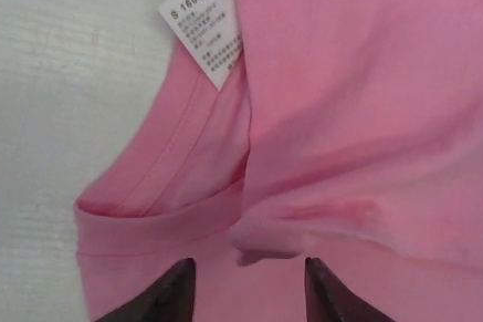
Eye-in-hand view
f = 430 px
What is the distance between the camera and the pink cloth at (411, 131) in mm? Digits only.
214
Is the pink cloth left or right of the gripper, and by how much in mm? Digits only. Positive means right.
+77
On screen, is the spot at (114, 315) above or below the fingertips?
below
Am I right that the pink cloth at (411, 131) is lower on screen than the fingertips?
no
